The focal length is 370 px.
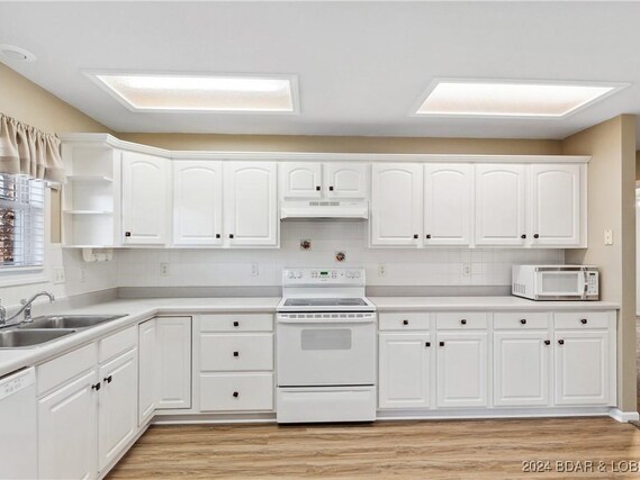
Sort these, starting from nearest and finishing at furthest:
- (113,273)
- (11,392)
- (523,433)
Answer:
(11,392) → (523,433) → (113,273)

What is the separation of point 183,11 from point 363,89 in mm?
1232

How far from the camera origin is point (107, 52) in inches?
81.2

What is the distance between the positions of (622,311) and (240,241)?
3.16 meters

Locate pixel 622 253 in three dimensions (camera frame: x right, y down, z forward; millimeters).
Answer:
(2389, 107, 2892)

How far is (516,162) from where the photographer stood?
3.27 meters

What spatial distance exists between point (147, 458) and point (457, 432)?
2.19 m

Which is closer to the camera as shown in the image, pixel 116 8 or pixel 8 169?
pixel 116 8

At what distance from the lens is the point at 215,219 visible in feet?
10.4

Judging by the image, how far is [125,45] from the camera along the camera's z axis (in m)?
2.00

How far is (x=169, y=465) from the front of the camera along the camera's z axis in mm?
2353

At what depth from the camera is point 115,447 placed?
2263 millimetres

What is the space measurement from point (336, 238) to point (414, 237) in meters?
0.72

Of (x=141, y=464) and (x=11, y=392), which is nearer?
(x=11, y=392)

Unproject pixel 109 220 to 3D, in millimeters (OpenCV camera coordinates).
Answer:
(-1586, -144, 2791)

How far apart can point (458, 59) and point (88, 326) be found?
109 inches

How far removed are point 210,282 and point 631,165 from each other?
3.69 m

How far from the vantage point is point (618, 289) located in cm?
295

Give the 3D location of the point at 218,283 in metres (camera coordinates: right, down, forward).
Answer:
(-0.95, 0.41, 3.47)

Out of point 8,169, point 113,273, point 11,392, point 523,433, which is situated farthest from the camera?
point 113,273

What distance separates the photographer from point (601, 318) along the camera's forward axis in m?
2.95

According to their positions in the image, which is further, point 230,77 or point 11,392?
point 230,77

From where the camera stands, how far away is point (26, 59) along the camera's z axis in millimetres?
2112
